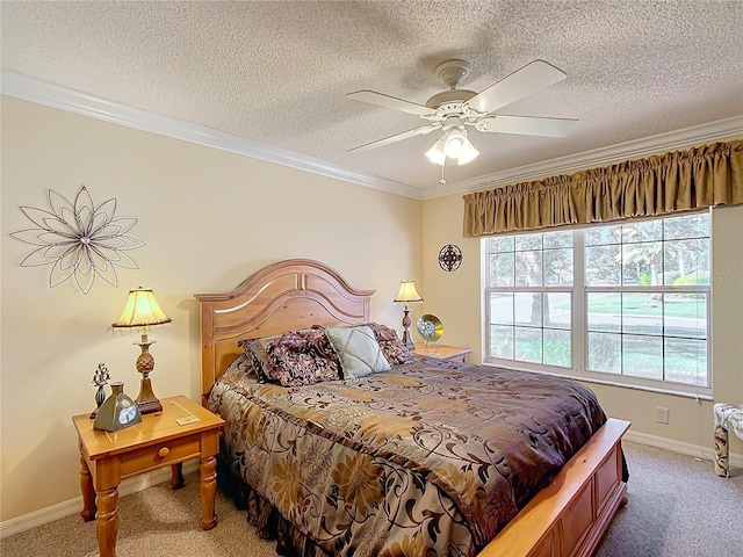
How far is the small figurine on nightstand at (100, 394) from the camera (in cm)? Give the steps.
Opposite edges: (105, 363), (92, 419)
Real span: about 32.5 cm
Apparent span = sqrt((105 - 92)^2 + (419 - 363)^2) = 57 px
Focal length: about 390 px
Distance from the camera = focal length * real span / apparent span = 390 * 32.5 / 57 = 222.4 cm
